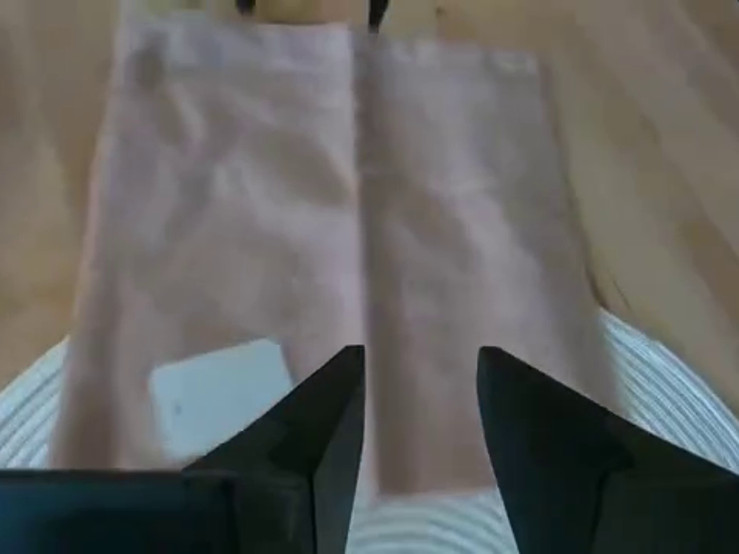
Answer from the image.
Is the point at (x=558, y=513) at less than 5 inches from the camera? Yes
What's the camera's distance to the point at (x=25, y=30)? From the lens, the point at (x=25, y=30) is about 254 millimetres away.
